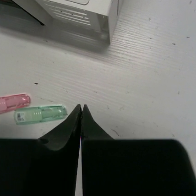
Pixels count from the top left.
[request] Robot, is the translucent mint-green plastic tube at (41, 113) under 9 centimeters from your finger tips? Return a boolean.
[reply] False
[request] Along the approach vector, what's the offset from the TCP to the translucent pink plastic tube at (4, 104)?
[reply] 8.3 centimeters.
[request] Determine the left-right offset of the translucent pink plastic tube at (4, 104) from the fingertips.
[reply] 13.4 centimeters to the left.
